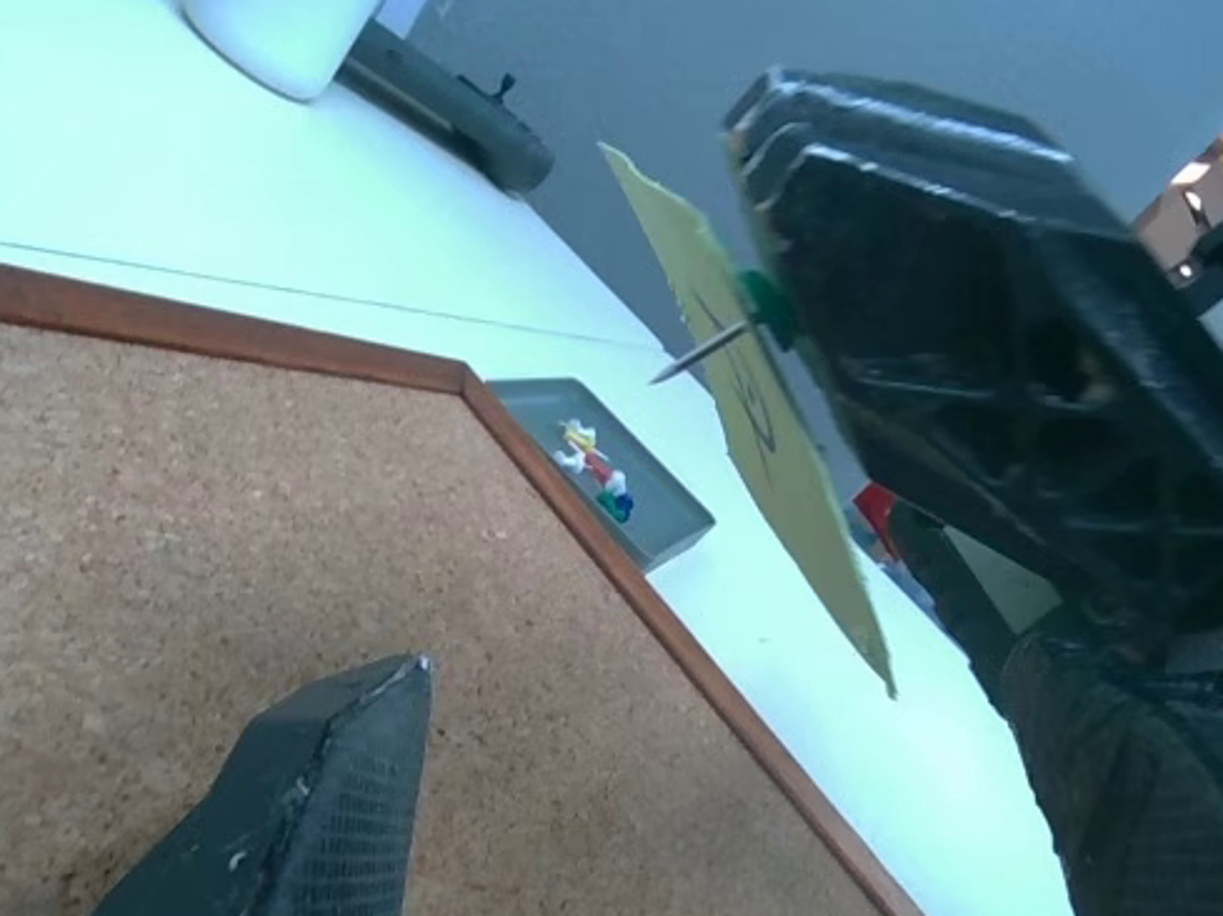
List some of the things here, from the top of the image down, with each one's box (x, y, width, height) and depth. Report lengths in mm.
1. colorful push pin: [650, 270, 148, 115]; 77 mm
2. gray tray: [490, 378, 223, 193]; 397 mm

